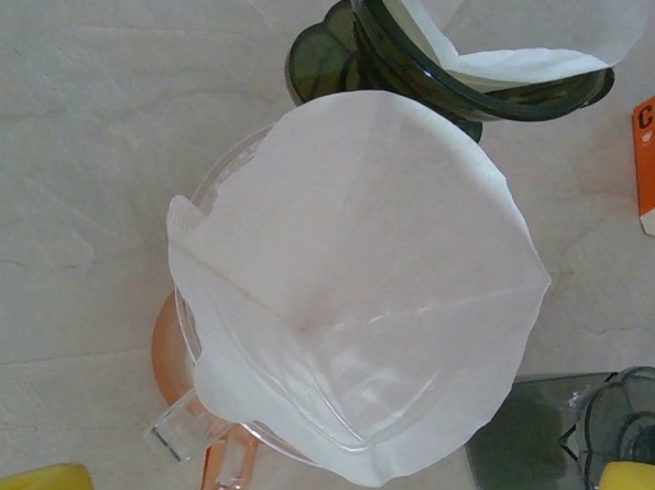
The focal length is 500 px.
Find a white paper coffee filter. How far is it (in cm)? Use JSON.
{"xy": [349, 287], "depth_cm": 17.4}
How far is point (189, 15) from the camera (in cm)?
32.8
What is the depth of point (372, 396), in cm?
15.7
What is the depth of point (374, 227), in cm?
16.4
